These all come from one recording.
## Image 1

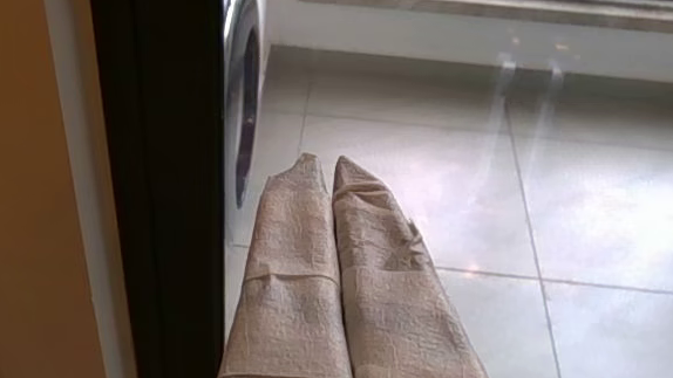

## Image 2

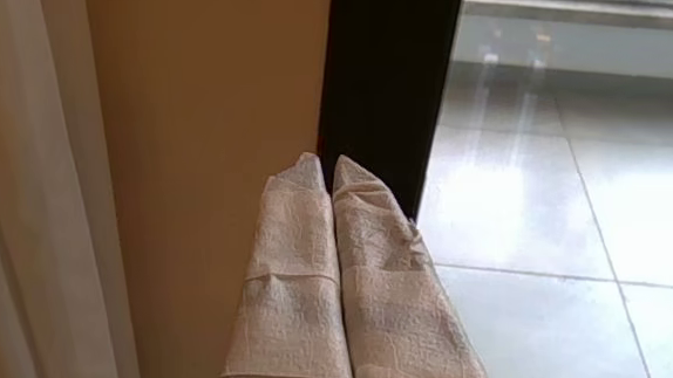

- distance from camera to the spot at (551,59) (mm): 2243
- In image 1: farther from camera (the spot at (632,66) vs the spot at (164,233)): spot at (632,66)
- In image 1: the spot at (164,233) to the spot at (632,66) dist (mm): 1779
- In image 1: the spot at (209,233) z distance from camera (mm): 778
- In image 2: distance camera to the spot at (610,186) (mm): 1954
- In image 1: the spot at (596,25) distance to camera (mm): 2138
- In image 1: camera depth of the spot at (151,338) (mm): 868
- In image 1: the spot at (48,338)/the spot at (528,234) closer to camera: spot at (48,338)
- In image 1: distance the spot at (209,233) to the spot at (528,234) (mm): 1163
